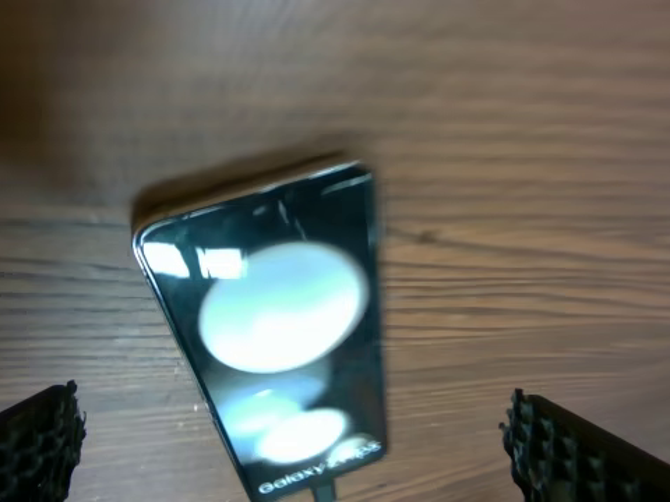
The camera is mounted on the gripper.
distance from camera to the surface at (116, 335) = 5.5 in.
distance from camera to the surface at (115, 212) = 4.7 in.
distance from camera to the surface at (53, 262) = 4.7 in.
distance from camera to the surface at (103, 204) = 4.6 in.
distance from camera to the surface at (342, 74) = 4.8 in.
